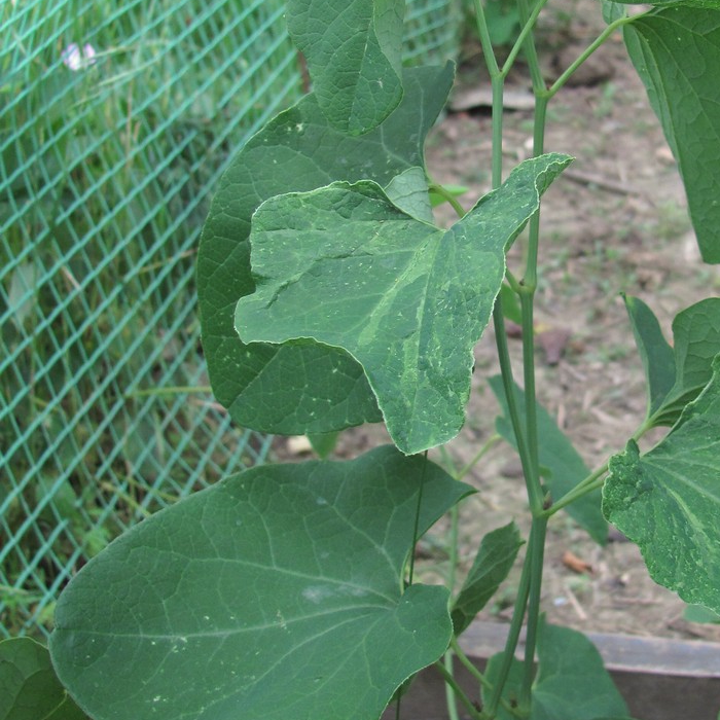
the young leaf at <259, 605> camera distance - 53 centimetres
